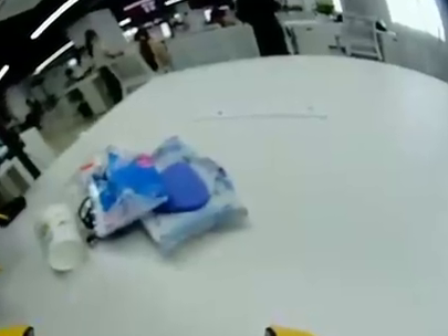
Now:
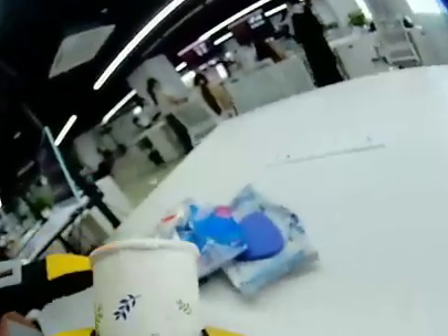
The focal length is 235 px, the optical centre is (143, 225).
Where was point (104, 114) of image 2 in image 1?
[37, 64]
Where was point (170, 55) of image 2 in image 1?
[116, 10]
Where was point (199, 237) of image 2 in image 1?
[116, 186]
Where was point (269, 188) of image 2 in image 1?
[197, 141]
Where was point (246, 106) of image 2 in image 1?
[184, 64]
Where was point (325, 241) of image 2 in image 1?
[255, 200]
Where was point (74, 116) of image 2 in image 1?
[6, 66]
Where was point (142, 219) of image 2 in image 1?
[60, 169]
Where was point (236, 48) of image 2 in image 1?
[187, 10]
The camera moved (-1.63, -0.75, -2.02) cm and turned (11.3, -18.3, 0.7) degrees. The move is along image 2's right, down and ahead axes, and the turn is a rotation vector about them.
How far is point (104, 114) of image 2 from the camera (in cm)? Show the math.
Match in image 1: (37, 64)
Lens distortion: too large to triangulate
Estimated depth ≈ 465.2 cm
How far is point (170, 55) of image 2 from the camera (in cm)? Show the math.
Match in image 1: (116, 10)
Lens distortion: too large to triangulate
Estimated depth ≈ 381.0 cm
